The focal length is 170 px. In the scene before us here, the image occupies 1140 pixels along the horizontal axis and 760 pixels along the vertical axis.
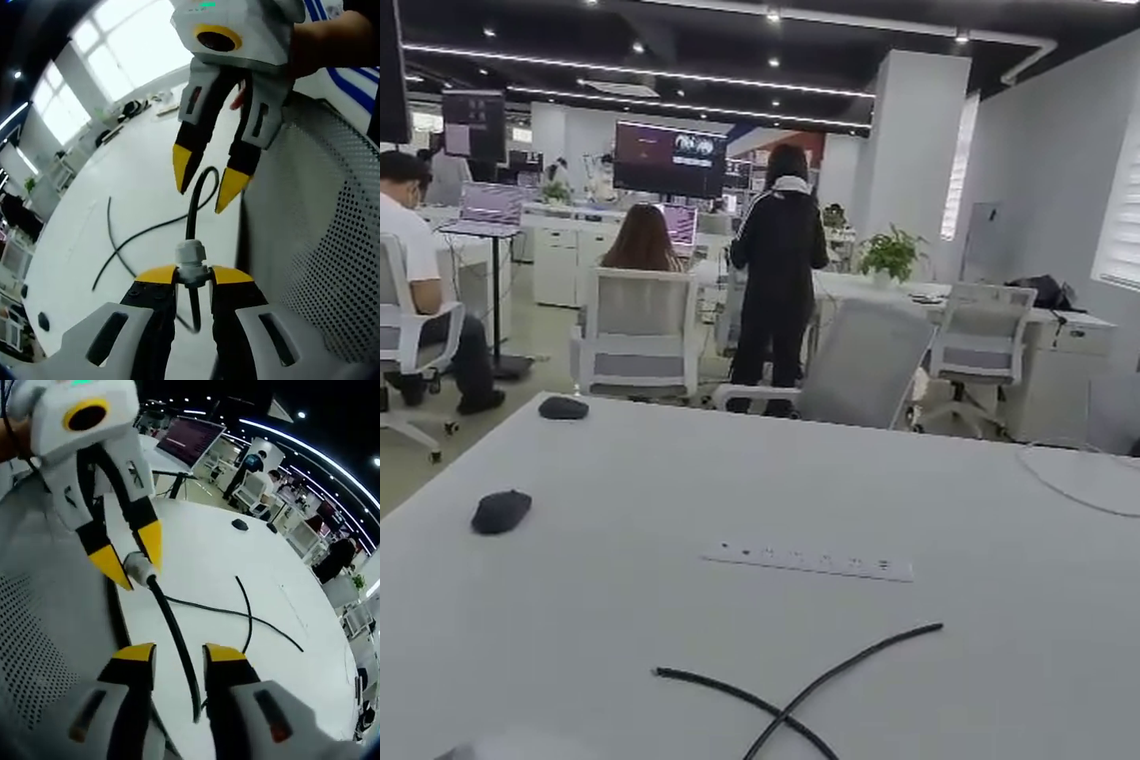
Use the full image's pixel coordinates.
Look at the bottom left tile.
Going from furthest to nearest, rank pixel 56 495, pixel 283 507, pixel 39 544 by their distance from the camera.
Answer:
1. pixel 283 507
2. pixel 39 544
3. pixel 56 495

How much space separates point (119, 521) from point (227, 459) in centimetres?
555.1

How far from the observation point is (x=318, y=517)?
181.5cm

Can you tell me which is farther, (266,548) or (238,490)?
(238,490)

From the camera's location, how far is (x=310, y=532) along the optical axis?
182.9cm

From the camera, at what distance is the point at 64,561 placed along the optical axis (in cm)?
28.4

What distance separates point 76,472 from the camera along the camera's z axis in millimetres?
84

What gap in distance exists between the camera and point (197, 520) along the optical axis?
64.3 centimetres

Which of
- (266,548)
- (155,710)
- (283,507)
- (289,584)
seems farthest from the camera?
(283,507)

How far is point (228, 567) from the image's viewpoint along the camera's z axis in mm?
511

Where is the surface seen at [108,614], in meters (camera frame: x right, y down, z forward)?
(-0.148, 0.081, 0.270)

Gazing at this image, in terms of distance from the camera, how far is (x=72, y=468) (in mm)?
80

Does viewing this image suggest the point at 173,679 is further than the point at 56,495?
Yes

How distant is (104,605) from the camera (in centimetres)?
27.7

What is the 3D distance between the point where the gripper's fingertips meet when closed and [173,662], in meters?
0.168

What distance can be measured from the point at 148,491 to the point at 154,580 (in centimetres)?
7.0

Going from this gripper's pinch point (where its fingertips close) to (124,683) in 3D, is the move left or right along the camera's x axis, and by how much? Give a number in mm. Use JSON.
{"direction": "left", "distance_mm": 28}

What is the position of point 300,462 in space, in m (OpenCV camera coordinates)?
(3.827, -3.651, 3.887)

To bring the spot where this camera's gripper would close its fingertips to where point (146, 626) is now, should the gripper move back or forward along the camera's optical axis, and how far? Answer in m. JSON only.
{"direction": "forward", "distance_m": 0.158}

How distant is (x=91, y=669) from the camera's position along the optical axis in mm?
190

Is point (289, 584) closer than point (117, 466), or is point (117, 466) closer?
point (117, 466)

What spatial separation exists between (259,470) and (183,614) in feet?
11.182

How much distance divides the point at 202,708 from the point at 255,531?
856 mm

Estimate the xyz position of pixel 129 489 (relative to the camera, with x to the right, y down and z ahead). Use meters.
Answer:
(-0.045, -0.062, 0.111)

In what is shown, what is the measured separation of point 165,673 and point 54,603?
23.6cm

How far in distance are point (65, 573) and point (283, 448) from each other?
6.376m

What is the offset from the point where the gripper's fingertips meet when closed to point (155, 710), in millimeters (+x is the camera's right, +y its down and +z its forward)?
(-48, 155, 63)
